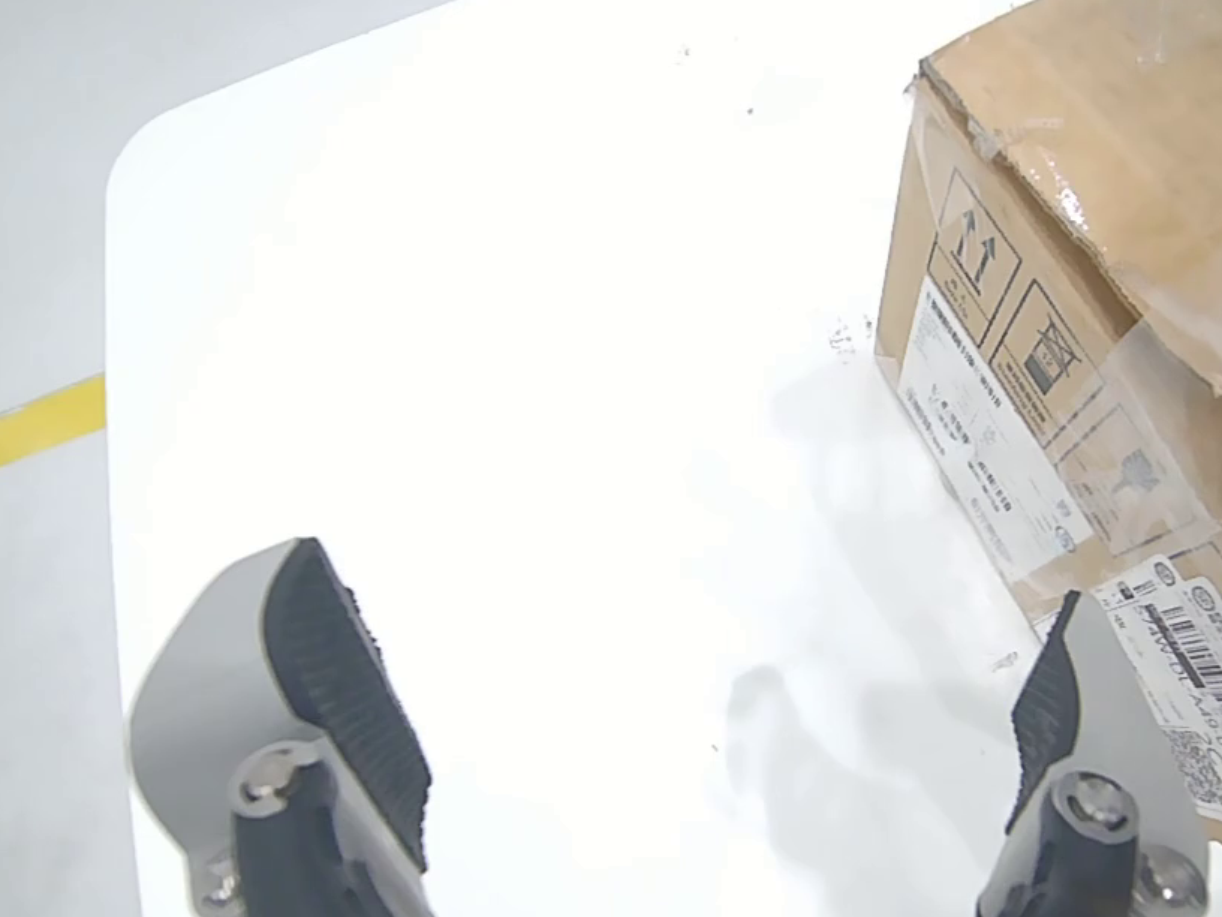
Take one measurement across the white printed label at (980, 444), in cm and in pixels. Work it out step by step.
Actual size: about 9.9 cm
Endpoints: (912, 334), (1052, 558)
Size in the image = sqrt((1052 - 912)^2 + (558 - 334)^2) = 264 px
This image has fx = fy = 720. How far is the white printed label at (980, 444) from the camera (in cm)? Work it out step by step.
Distance = focal length * actual size / size in the image = 720 * 9.9 / 264 = 27.0 cm
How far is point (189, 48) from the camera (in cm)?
121.9
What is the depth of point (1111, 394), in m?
0.176
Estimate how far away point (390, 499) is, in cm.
36.0
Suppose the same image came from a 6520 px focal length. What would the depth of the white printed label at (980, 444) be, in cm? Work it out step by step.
Distance = focal length * actual size / size in the image = 6520 * 9.9 / 264 = 244.5 cm
